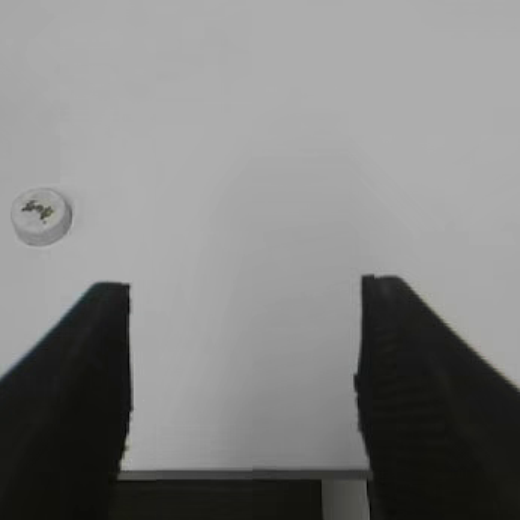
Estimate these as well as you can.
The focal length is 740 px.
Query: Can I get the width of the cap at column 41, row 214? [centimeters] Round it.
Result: 3 cm or so.
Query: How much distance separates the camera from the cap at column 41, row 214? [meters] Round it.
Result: The depth is 0.38 m.
